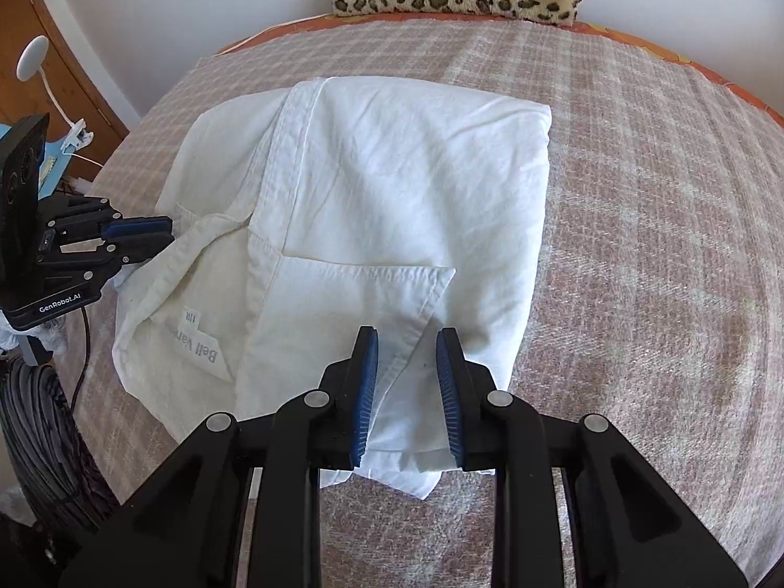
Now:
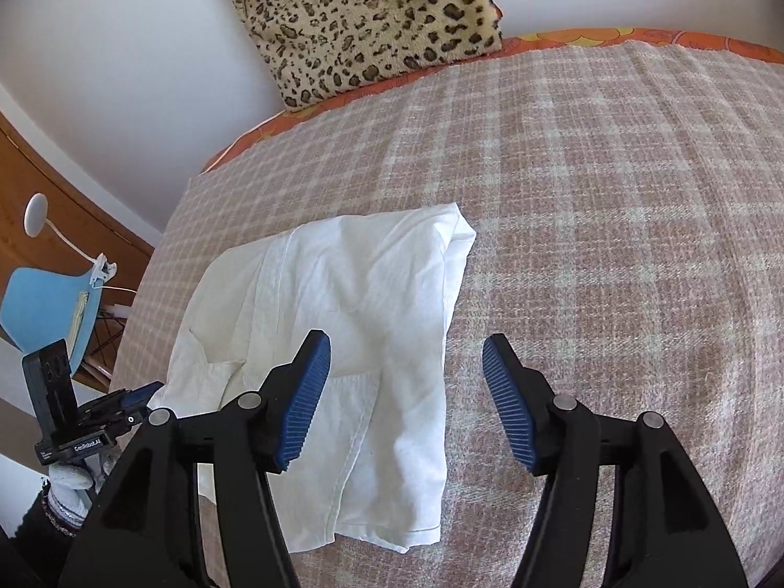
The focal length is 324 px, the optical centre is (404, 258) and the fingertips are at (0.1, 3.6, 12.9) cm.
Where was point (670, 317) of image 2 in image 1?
[710, 280]
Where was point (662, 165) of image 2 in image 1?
[708, 163]
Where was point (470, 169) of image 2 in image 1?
[541, 100]
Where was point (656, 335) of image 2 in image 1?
[700, 290]
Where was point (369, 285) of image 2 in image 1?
[449, 160]
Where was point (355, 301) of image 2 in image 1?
[422, 173]
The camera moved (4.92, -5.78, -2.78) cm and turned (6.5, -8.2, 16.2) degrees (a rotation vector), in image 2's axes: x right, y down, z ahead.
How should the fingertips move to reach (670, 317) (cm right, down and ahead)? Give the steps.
In image 1: (710, 280)
Lens distortion: too large to triangulate
Depth by eye ≈ 12.4 cm
Right of the camera ≈ 13.9 cm
Down from the camera ≈ 3.1 cm
From the fingertips = (right, down, depth) − fingertips = (13.9, 3.1, 12.4) − (0.1, 3.6, 12.9) = (13.8, -0.5, -0.5) cm
Between the fingers? no
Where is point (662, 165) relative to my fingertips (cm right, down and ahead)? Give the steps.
In image 1: (708, 163)
Lens distortion: too large to triangulate
Depth by eye ≈ 15.3 cm
Right of the camera ≈ 16.8 cm
Down from the camera ≈ -6.0 cm
From the fingertips = (right, down, depth) − fingertips = (16.8, -6.0, 15.3) − (0.1, 3.6, 12.9) = (16.7, -9.6, 2.4) cm
Between the fingers? no
